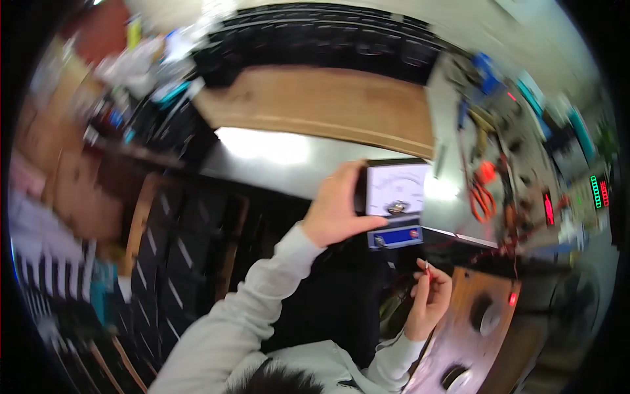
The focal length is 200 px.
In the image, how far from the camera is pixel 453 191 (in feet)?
1.07

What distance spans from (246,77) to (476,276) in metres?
0.79

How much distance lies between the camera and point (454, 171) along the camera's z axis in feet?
1.15

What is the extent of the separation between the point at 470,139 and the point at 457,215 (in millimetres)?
221

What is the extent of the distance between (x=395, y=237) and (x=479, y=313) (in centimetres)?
41.1

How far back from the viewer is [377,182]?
262 millimetres

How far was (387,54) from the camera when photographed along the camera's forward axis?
0.39 m

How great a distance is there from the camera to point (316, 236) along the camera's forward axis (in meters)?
0.26

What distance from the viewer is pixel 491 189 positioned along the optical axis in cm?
34.8

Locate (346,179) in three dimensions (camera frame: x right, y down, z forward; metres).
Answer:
(0.040, -0.028, 0.276)

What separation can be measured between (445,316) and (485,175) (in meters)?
0.35

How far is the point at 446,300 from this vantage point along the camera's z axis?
241 mm

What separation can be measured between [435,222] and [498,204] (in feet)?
0.75

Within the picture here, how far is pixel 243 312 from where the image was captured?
0.27 metres

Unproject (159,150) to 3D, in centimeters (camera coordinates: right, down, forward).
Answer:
(-38.5, -11.9, 36.7)

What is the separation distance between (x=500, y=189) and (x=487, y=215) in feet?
0.35

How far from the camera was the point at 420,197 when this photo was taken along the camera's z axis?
28.4cm

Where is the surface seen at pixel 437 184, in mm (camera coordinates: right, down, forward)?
(229, -29, 334)
